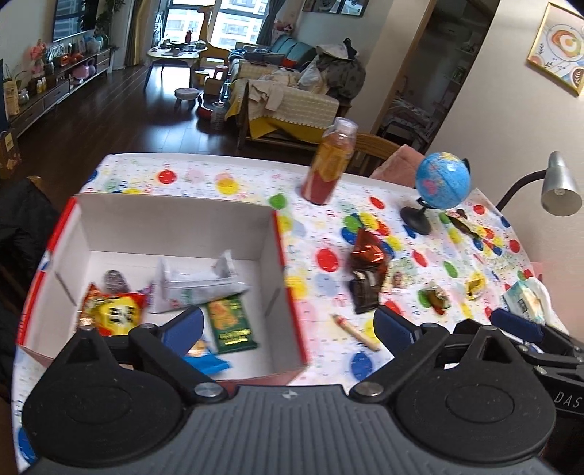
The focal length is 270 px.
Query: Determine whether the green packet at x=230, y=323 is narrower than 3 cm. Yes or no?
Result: no
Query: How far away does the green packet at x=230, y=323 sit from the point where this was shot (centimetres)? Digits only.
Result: 32.7
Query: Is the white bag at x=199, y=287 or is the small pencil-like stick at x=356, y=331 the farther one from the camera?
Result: small pencil-like stick
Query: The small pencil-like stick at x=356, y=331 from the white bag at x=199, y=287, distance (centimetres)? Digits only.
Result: 22.8
